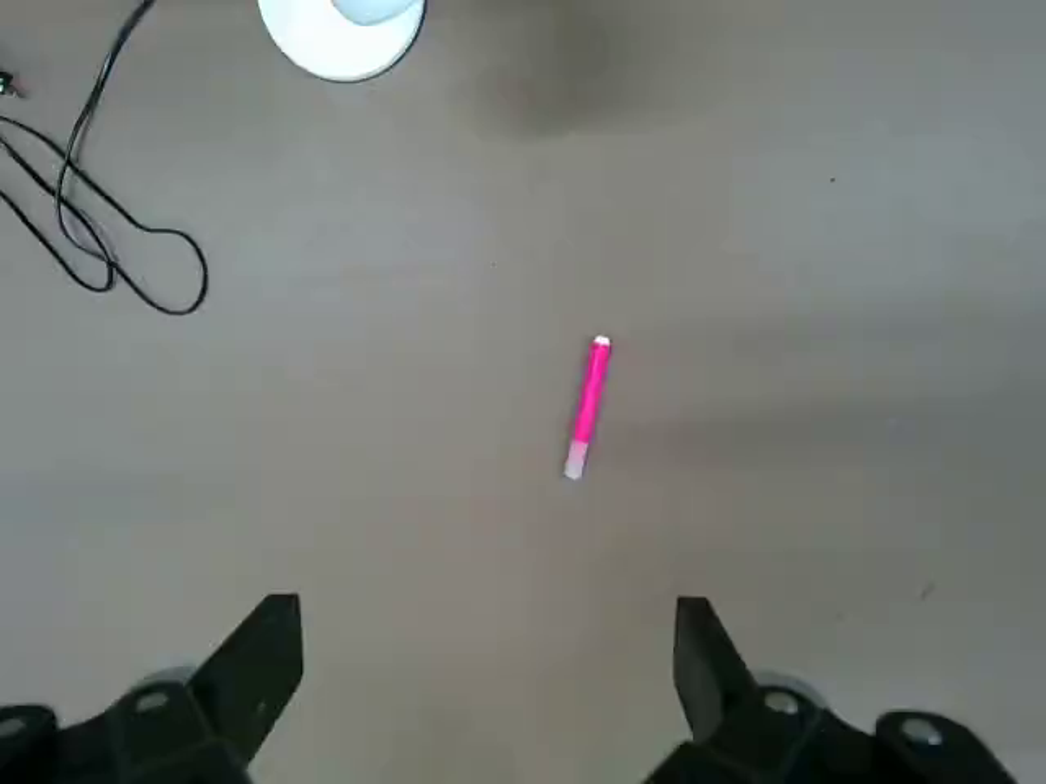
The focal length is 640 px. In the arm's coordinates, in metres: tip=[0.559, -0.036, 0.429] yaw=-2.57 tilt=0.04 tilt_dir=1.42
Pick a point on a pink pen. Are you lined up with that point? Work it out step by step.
Pink pen: pixel (600, 347)
Spot straight below the gripper: (537, 383)
Offset right in the image ≈ 0.056 m
Offset up in the image ≈ 0.034 m
Image right, in the arm's axes = (cos(yaw), sin(yaw)) = (cos(-2.57), sin(-2.57)) = (-0.841, -0.541)
Image up, in the arm's axes = (-sin(yaw), cos(yaw)) = (0.541, -0.841)
Move = offset right × image right + offset up × image up = 0.056 × (-0.841, -0.541) + 0.034 × (0.541, -0.841) = (-0.029, -0.059) m
New position = tip + move = (0.559, -0.036) + (-0.029, -0.059) = (0.530, -0.095) m
Length of the move = √((-0.029)² + (-0.059)²) = 0.066 m
Lined up (within 0.02 m)? 0.066 ≥ 0.02, so no
